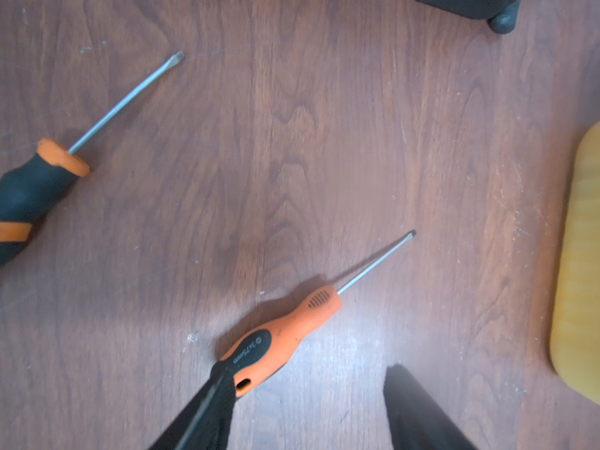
Which lateral direction should the end effector move to line up with the small orange screwdriver at (281, 335)?
1) left
2) right
=> 1)
Quick one: left or right to line the gripper up with the bigger orange-and-black screwdriver at (16, 194)?
1) left
2) right
=> 1)
Looking from the bigger orange-and-black screwdriver at (16, 194) in the image, is the small orange screwdriver at (281, 335) up or down?
1) down
2) up
=> 1)
